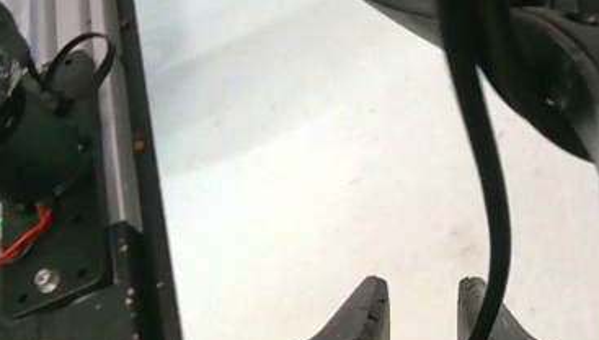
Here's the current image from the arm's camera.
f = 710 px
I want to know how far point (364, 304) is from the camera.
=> 12.9 cm
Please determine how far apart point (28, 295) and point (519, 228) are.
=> 29.5 cm
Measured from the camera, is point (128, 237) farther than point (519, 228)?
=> yes
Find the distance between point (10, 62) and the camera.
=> 41.4 cm
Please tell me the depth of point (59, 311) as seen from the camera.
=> 44.5 cm
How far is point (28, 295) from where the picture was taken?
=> 45.1 cm
